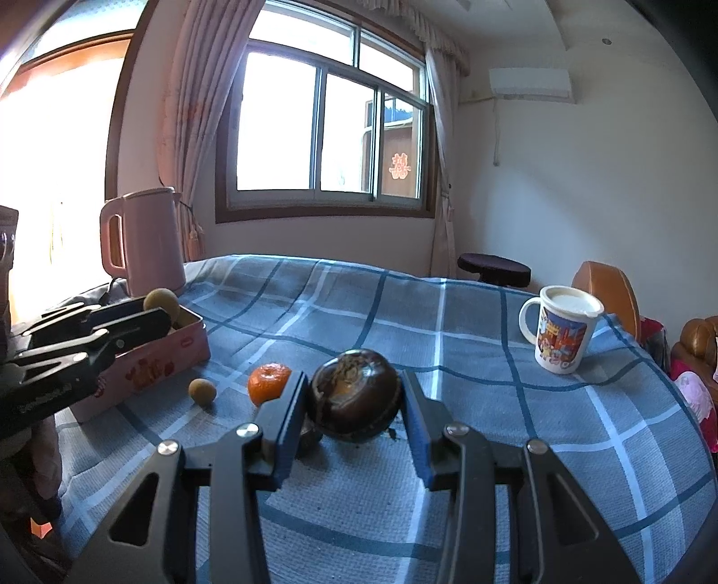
* **the surface at column 364, row 425/the surface at column 540, row 335 farther from lens:** the surface at column 540, row 335
* **Distance (the surface at column 262, row 208, the surface at column 308, row 487):** 1.36 m
* **camera range to the surface at column 467, row 353:** 0.33 m
* **depth at the surface at column 396, row 139:** 1.94 m
